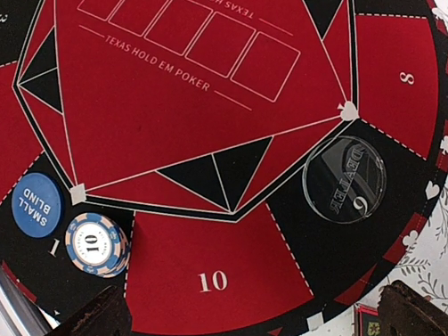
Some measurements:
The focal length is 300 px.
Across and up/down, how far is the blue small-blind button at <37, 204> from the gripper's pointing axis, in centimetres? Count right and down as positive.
[-15.5, 2.6]

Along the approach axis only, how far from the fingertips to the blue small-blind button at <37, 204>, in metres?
0.085

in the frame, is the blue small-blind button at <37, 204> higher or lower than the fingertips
higher

